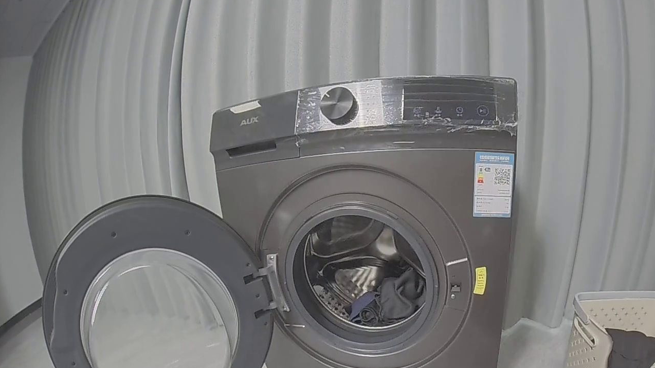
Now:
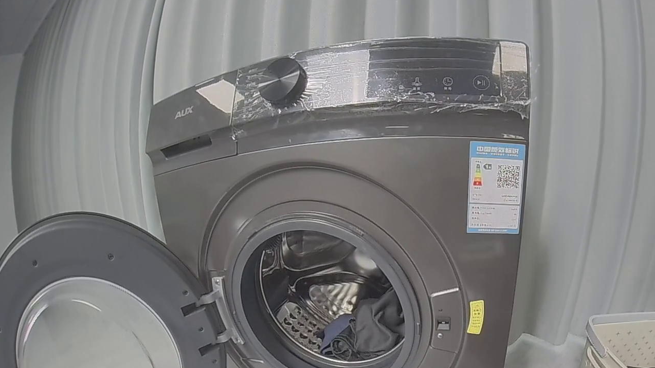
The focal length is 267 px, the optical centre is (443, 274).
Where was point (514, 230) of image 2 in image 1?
[507, 215]
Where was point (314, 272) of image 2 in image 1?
[341, 258]
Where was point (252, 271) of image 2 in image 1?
[301, 249]
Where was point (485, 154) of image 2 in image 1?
[485, 161]
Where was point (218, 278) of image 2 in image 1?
[272, 255]
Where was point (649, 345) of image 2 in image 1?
[630, 320]
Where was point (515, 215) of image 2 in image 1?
[508, 203]
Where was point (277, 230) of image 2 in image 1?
[329, 215]
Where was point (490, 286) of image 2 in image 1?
[490, 256]
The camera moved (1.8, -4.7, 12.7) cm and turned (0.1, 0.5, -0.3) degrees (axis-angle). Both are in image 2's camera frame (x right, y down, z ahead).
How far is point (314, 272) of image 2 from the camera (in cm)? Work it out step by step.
Same point in image 1: (341, 258)
Lens distortion: too large to triangulate
Depth ≈ 67.8 cm
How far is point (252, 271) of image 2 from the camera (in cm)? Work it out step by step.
Same point in image 1: (301, 249)
Lens distortion: too large to triangulate
Depth ≈ 39.9 cm
